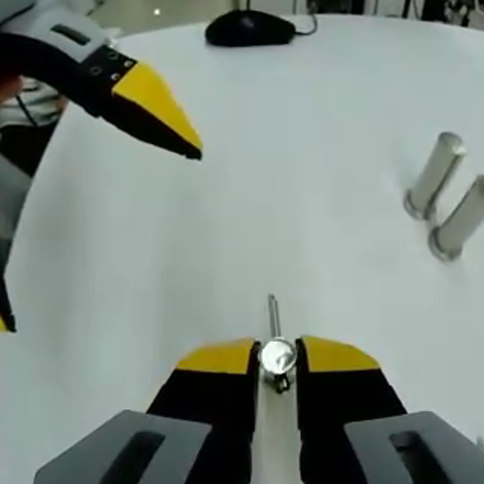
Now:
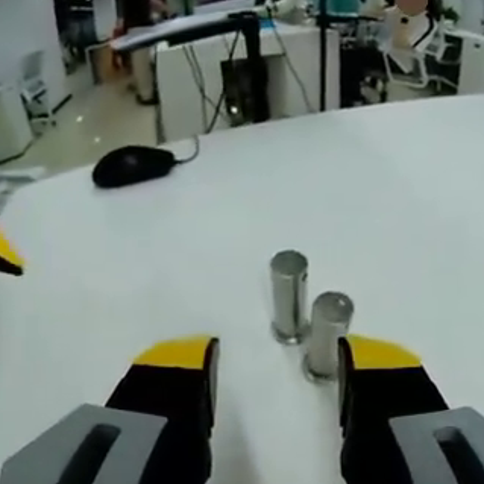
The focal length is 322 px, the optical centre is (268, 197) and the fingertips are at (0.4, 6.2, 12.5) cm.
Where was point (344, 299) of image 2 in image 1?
out of view
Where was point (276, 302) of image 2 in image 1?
[426, 172]
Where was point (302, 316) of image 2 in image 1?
[439, 194]
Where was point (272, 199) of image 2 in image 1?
[395, 88]
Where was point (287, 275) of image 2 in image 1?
[455, 149]
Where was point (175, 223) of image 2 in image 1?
[301, 90]
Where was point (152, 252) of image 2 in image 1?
[281, 114]
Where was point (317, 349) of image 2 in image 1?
[454, 224]
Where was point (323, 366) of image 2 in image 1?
[452, 243]
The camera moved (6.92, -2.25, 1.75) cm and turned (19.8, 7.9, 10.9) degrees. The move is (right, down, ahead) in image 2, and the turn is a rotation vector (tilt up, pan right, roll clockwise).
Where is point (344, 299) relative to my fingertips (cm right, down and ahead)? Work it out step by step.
Same point in image 1: out of view, so can't triangulate
Depth by eye ≈ 13.8 cm
Right of the camera ≈ 3.5 cm
Down from the camera ≈ 4.7 cm
Offset = (right, down, depth) - fingertips = (3.5, 4.7, 13.8) - (0.4, 6.2, 12.5) = (3.1, -1.5, 1.3) cm
Would closing now pinch that exact spot? maybe
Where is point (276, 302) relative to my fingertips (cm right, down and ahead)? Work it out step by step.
Same point in image 1: (426, 172)
Lens distortion: too large to triangulate
Depth by eye ≈ 17.5 cm
Right of the camera ≈ 0.5 cm
Down from the camera ≈ 6.0 cm
Offset = (right, down, depth) - fingertips = (0.5, 6.0, 17.5) - (0.4, 6.2, 12.5) = (0.1, -0.2, 5.0) cm
Would closing now pinch that exact spot? no
